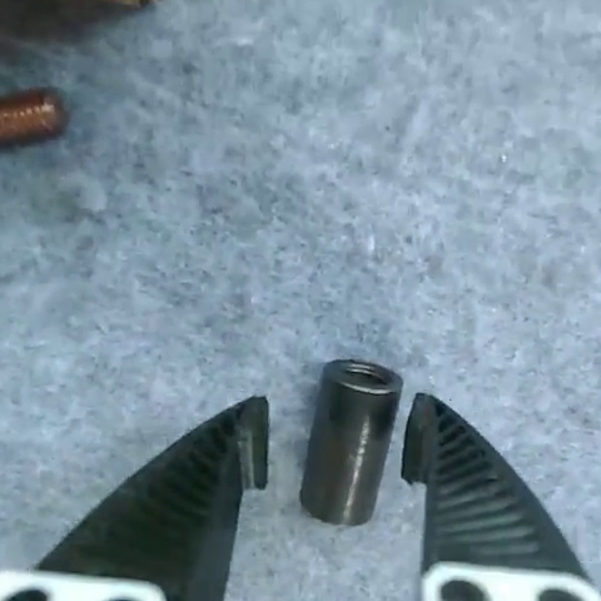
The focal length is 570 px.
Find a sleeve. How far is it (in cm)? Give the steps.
Pixel: (351, 441)
Edge pixels: (332, 522), (366, 361)
Size in the image = sqrt((366 - 332)**2 + (522 - 361)**2) = 165 px
Actual size ~ 3.6 cm
Distance from the camera = focal length * actual size / size in the image = 570 * 3.6 / 165 = 12.4 cm
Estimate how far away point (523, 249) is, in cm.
13.1
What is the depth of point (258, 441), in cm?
11.4
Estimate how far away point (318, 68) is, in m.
0.119
